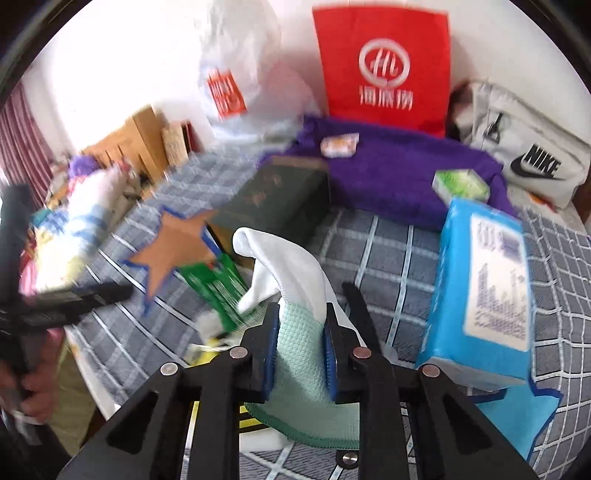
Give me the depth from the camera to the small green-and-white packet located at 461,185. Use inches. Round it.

9 inches.

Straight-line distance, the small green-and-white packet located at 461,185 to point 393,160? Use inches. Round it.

5 inches.

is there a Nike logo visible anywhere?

Yes, it's on the pale bag at the back right.

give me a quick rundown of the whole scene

A gripper is holding a white and pale green cloth item over a bed with a dark checked cover. Around it are a blue pack, a purple cloth, a dark box, star-shaped pieces and some small packets. A red bag, a white plastic bag and a pale Nike bag sit at the back.

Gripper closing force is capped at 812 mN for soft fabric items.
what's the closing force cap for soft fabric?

812 mN

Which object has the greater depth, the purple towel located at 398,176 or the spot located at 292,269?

The purple towel.

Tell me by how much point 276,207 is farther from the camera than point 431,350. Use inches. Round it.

3 inches.

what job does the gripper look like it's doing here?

picking up a cloth item

